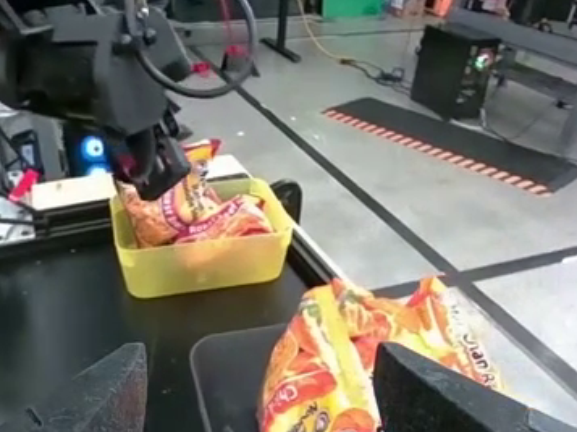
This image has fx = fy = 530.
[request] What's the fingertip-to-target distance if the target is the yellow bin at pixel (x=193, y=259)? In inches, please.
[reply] 16.5 inches.
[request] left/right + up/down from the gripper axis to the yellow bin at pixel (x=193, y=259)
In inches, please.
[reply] Left by 1.6 inches / down by 4.3 inches.
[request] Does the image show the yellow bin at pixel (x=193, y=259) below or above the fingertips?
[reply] Above.
